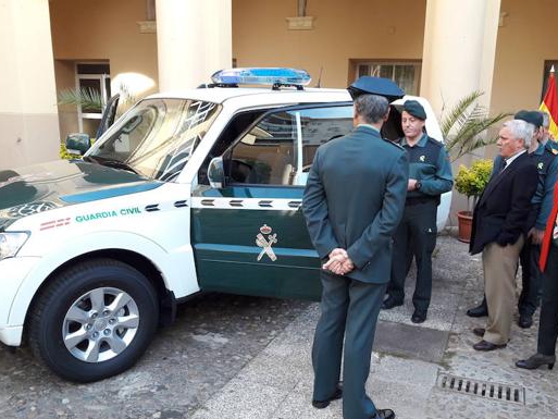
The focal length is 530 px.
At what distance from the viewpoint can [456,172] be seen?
7.46 m

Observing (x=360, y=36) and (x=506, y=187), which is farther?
(x=360, y=36)

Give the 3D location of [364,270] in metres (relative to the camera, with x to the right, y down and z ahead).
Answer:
(0.46, 0.32, 2.78)

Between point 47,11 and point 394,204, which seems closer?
point 394,204

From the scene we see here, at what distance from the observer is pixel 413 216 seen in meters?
4.28

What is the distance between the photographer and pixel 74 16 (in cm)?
1384

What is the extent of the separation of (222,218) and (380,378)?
1.54 metres

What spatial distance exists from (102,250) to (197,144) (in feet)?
3.21

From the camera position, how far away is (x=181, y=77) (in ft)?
25.3

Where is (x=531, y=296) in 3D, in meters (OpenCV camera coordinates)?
(2.16, 0.74, 4.42)

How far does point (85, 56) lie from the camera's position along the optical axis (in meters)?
14.0

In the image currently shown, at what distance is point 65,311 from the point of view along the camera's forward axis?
3.26 m

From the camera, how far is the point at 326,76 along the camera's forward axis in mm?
11583

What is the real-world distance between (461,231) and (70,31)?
11653mm

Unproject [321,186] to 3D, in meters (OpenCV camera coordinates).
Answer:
(0.23, -0.12, 2.85)

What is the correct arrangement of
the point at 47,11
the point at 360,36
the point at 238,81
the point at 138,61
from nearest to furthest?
the point at 238,81
the point at 47,11
the point at 360,36
the point at 138,61

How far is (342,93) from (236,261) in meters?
1.73

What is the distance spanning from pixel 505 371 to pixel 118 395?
2.61 m

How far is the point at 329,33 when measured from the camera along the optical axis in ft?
37.7

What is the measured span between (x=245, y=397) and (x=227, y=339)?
33.6 inches

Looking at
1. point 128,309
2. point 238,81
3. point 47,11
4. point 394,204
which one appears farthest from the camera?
point 47,11

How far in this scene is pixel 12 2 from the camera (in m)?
8.51

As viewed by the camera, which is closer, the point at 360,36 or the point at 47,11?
the point at 47,11
